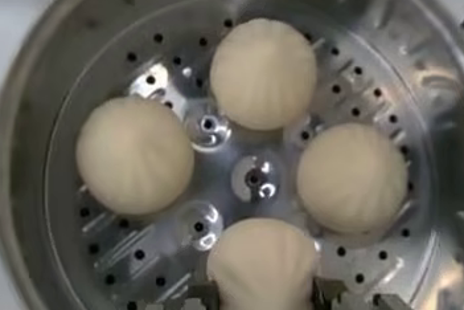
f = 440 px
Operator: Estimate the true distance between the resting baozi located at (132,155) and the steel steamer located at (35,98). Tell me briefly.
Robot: Roughly 0.065 m in a straight line.
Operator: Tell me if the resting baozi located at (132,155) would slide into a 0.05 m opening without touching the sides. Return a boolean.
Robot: false
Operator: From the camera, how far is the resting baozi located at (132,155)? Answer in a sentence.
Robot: The camera is 0.262 m from the resting baozi located at (132,155).
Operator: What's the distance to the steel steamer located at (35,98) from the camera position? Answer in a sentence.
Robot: The depth is 0.254 m.
